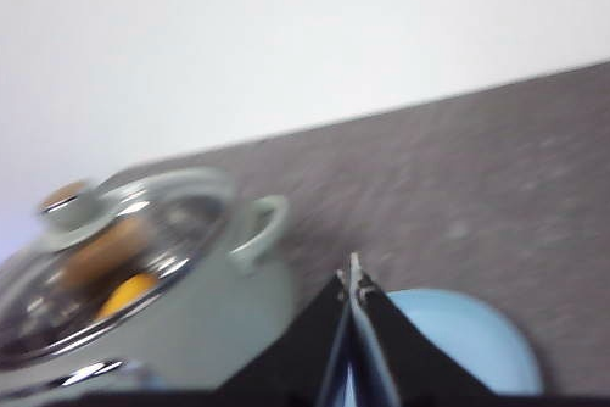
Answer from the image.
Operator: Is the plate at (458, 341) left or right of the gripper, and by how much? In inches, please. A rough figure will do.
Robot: right: 3 in
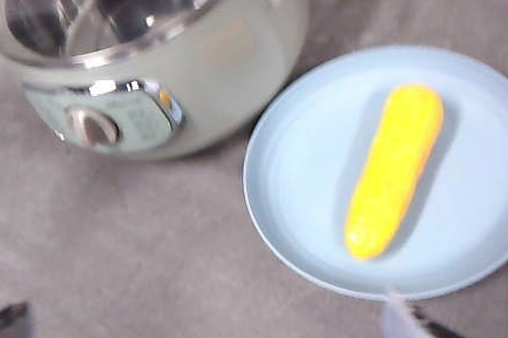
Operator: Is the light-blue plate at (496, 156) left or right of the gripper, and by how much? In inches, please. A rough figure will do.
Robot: right: 8 in
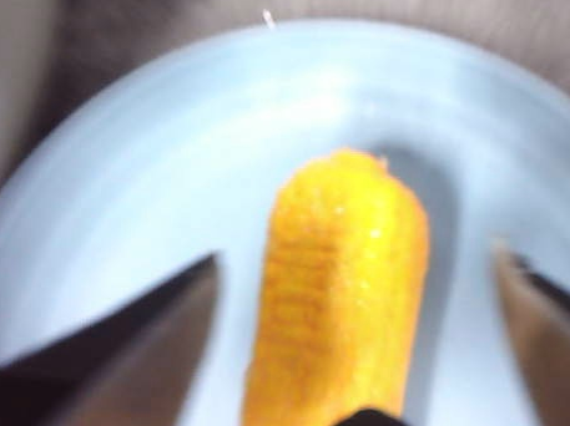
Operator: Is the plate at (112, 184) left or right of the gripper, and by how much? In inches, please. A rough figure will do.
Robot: left: 3 in
